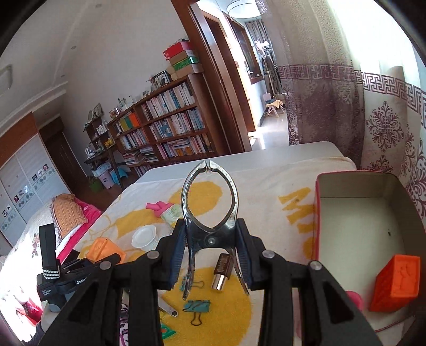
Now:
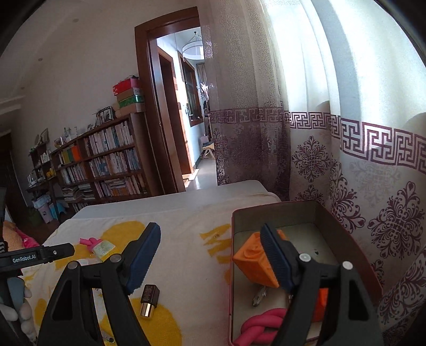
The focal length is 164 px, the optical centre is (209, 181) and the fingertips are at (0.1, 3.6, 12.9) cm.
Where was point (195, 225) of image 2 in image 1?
[274, 186]
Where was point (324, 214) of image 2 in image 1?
[401, 192]
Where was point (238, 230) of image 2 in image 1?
[321, 196]
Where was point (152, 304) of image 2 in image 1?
[226, 275]
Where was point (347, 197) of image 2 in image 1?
[424, 179]
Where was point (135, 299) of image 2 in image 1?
[208, 269]
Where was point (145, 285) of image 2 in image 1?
[220, 254]
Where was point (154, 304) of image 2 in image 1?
[227, 276]
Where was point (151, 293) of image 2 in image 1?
[227, 263]
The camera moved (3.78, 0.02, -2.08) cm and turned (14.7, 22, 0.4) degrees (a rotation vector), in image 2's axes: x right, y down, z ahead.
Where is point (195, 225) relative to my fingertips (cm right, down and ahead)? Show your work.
In image 1: (274, 186)
Lens distortion: too large to triangulate
Estimated depth ≈ 37.3 cm
Right of the camera = (x − centre x) × depth / focal length = (195 − 209) × 37.3 / 164 = -3.2 cm
Down from the camera = (y − centre y) × depth / focal length = (225 − 181) × 37.3 / 164 = 10.0 cm
Offset = (right, down, depth) − fingertips = (-3.2, 10.0, 37.3) − (0.1, 3.6, 12.9) = (-3.3, 6.4, 24.4) cm
Between the fingers? no
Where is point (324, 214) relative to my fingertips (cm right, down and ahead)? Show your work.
In image 1: (401, 192)
Lens distortion: too large to triangulate
Estimated depth ≈ 24.0 cm
Right of the camera ≈ 21.0 cm
Down from the camera ≈ 5.9 cm
Offset = (right, down, depth) − fingertips = (21.0, 5.9, 24.0) − (0.1, 3.6, 12.9) = (20.9, 2.3, 11.1) cm
Between the fingers? no
